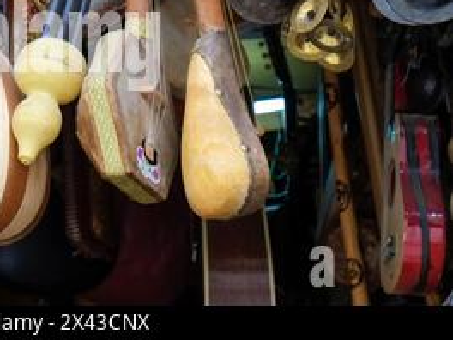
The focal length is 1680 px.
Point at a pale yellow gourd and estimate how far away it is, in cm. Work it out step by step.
Pixel: (45, 91)
Endpoints: (24, 163), (59, 40)
Span in pixels = √((59 - 24)² + (163 - 40)²) = 128 px
Physical span ≈ 16.0 cm
Distance from the camera = focal length × physical span / span in pixels = 1680 × 16.0 / 128 = 210.0 cm
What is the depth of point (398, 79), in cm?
235.6
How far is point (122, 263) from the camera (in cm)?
264.3
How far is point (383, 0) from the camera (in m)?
2.10
